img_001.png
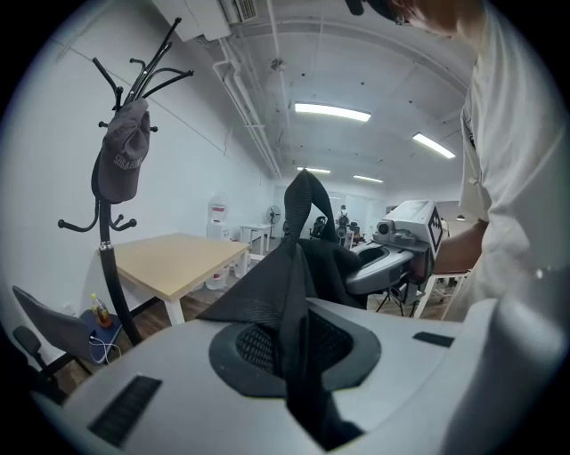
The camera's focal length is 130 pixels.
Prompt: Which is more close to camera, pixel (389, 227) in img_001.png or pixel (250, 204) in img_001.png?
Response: pixel (389, 227) in img_001.png

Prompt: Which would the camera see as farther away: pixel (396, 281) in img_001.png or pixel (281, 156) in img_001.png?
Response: pixel (281, 156) in img_001.png

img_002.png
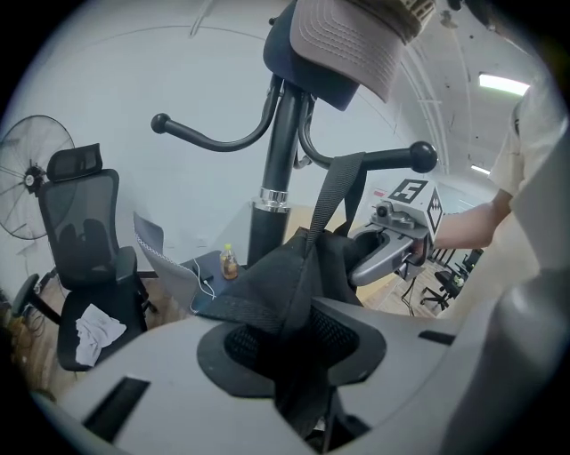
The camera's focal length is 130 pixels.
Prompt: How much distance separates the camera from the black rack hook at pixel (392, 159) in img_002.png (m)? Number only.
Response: 0.07

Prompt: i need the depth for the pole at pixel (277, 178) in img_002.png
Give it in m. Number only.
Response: 0.14

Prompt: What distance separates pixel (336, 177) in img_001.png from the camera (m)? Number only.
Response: 5.32

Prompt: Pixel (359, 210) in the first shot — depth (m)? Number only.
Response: 5.27

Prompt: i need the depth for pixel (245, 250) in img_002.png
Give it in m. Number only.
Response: 1.28

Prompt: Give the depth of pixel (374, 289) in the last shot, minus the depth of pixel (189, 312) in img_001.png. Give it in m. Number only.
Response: -0.78

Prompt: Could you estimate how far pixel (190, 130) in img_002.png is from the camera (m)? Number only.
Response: 0.10

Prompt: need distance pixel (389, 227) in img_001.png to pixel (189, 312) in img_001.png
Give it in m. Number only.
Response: 1.85

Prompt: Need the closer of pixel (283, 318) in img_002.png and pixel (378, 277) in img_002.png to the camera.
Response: pixel (283, 318) in img_002.png

